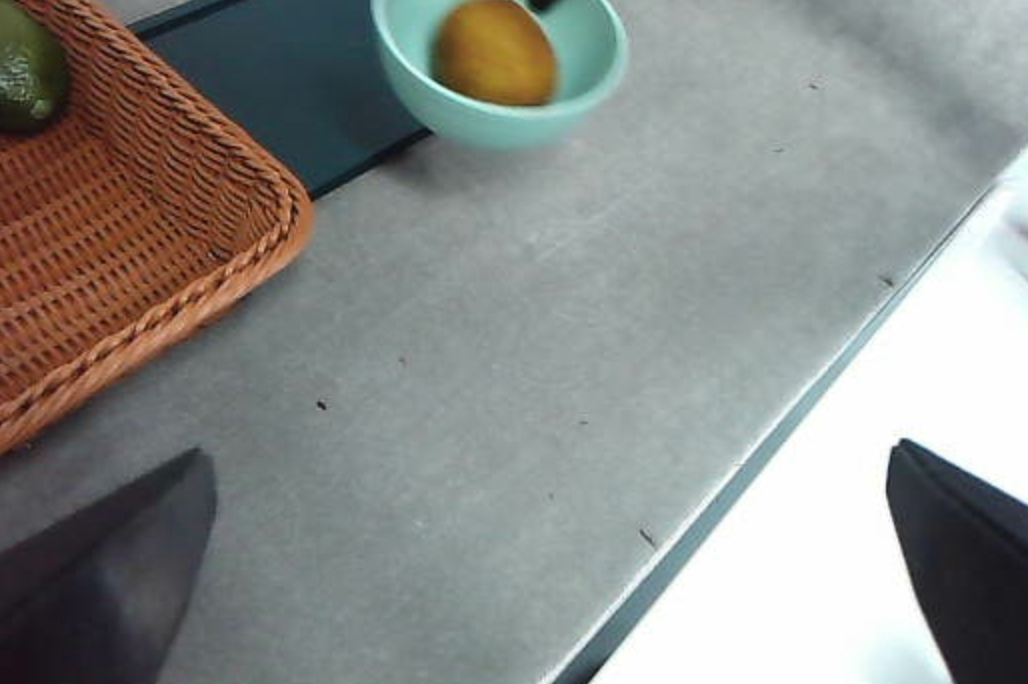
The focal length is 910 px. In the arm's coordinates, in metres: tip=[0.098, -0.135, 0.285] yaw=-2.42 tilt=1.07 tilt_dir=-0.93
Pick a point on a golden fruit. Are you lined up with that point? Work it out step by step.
Golden fruit: pixel (497, 49)
Where the gripper would land if lowered straight down: below the picture
Gap right in the picture ≈ -0.004 m
Gap up in the picture ≈ 0.331 m
Picture right, in the arm's axes = (cos(yaw), sin(yaw)) = (cos(-2.42), sin(-2.42)) = (-0.751, -0.661)
Picture up, in the arm's axes = (-sin(yaw), cos(yaw)) = (0.661, -0.751)
Move = gap right * picture right + gap up * picture up = -0.004 * (-0.751, -0.661) + 0.331 * (0.661, -0.751) = (0.222, -0.246) m
Goal = tip + move = (0.098, -0.135) + (0.222, -0.246) = (0.320, -0.381) m
Length of the move = sqrt(0.222^2 + (-0.246)^2) = 0.331 m
Lined up (within 0.02 m)? 0.331 >= 0.02, so no
